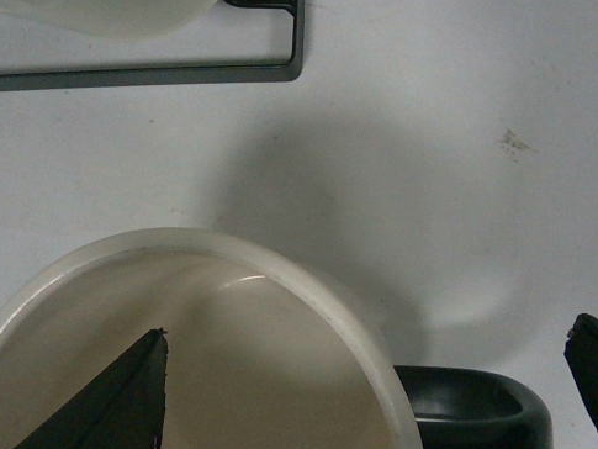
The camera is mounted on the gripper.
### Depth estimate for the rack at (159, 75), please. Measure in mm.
190 millimetres

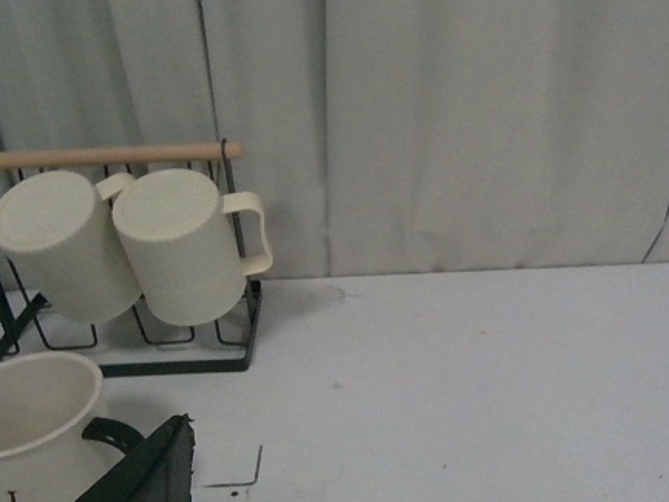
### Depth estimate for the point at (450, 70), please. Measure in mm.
519 millimetres

